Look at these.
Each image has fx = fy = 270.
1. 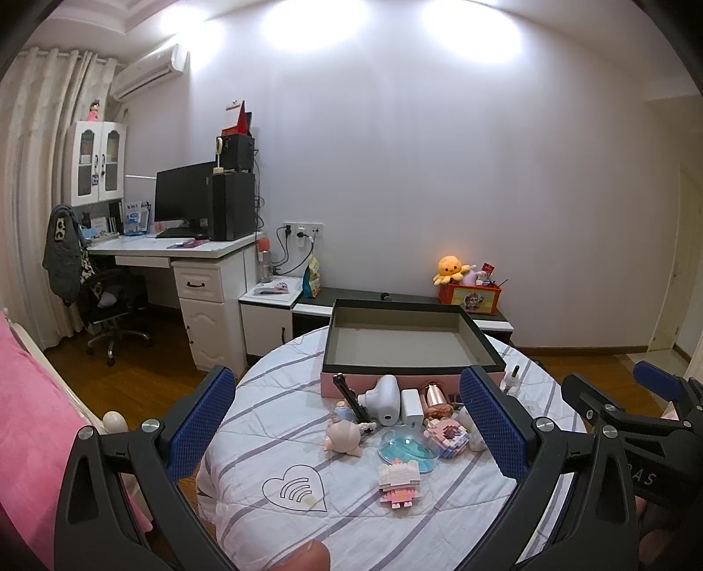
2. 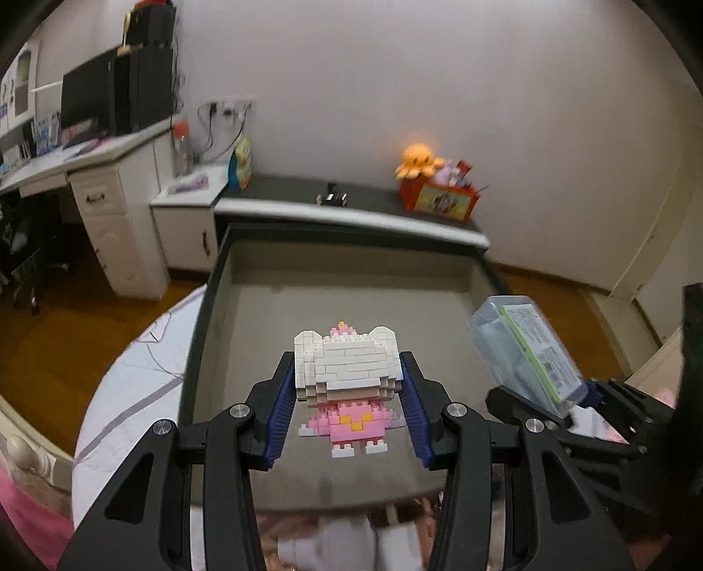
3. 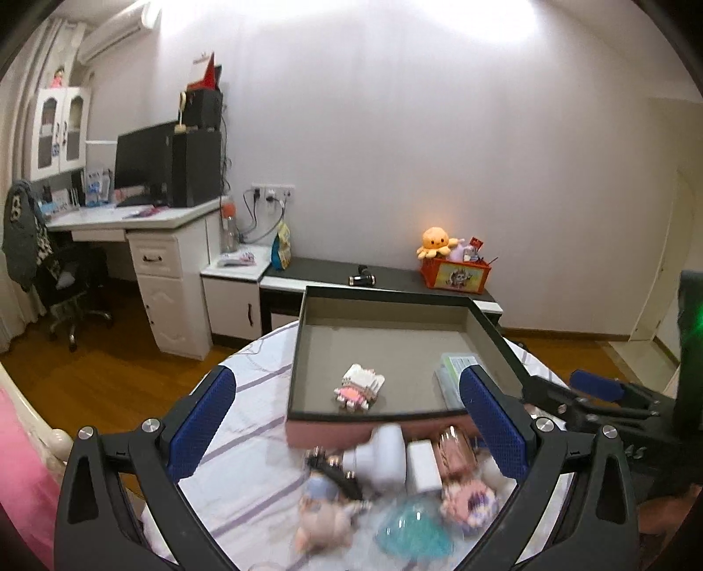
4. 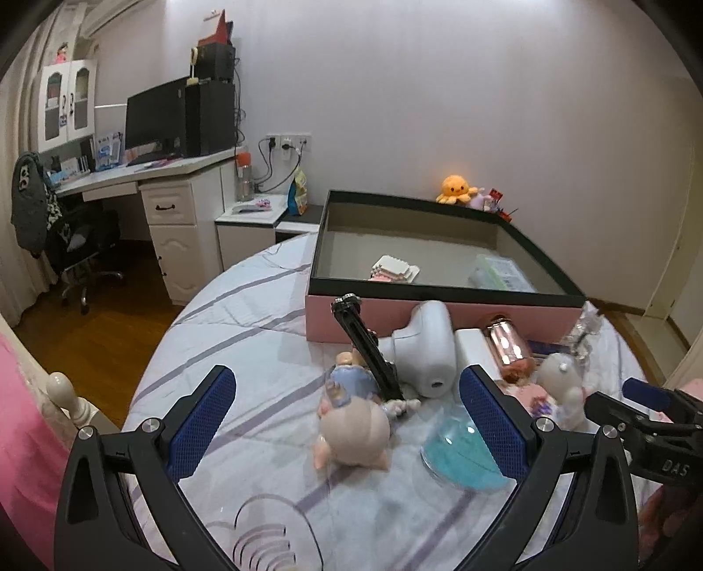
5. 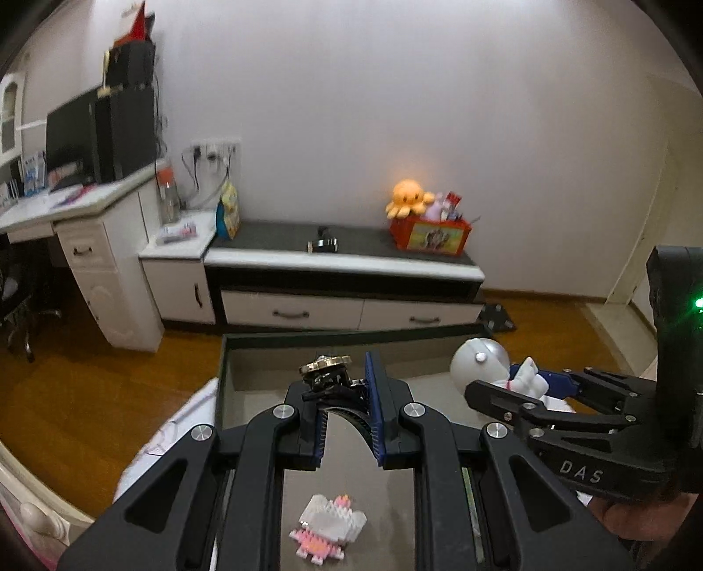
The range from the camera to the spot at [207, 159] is 1.00 m.
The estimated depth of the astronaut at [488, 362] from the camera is 0.15 m.
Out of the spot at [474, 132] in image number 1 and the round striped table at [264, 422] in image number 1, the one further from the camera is the spot at [474, 132] in image number 1.
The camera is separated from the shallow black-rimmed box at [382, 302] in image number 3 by 0.43 m.
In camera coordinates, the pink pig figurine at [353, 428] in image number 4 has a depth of 0.12 m.
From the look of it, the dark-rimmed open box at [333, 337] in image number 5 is 0.25 m from the camera.
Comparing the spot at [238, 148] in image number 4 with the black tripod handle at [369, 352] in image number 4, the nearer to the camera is the black tripod handle at [369, 352] in image number 4.
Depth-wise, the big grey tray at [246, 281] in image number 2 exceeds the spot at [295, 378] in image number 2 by 0.16 m.
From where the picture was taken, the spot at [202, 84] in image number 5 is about 0.79 m away.
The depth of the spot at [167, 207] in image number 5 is 0.99 m.
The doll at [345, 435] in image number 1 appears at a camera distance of 0.27 m.
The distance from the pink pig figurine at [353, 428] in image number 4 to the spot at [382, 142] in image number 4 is 1.38 m.
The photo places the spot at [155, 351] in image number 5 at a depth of 1.01 m.
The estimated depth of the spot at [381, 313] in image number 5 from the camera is 1.15 m.
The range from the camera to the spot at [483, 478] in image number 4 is 0.12 m.
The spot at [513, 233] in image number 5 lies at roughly 1.41 m from the camera.
